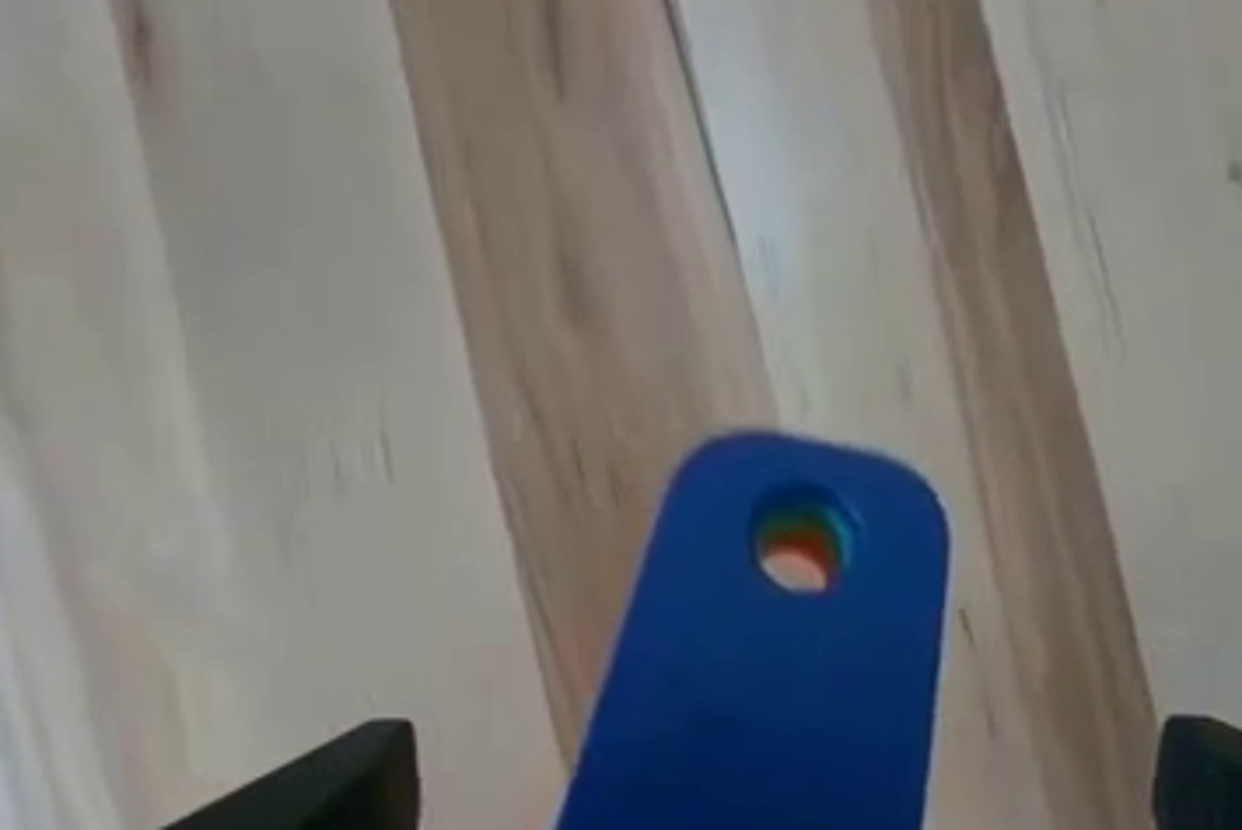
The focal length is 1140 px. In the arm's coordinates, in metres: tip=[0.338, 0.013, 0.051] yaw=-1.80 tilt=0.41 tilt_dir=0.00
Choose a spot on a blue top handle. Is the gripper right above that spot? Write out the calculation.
Blue top handle: pixel (785, 793)
Where the gripper would land: (801, 775)
Error right in the image ~ -0.002 m
Error up in the image ~ -0.001 m
Image right, in the arm's axes = (cos(yaw), sin(yaw)) = (cos(-1.80), sin(-1.80)) = (-0.227, -0.974)
Image up, in the arm's axes = (-sin(yaw), cos(yaw)) = (0.974, -0.227)
Move = error right * image right + error up * image up = -0.002 * (-0.227, -0.974) + (-0.001) * (0.974, -0.227) = (-0.001, 0.002) m
Goal = tip + move = (0.338, 0.013) + (-0.001, 0.002) = (0.337, 0.015) m
Length of the move = sqrt((-0.001)**2 + 0.002**2) = 0.002 m
Lined up (within 0.02 m)? 0.002 < 0.02, so yes
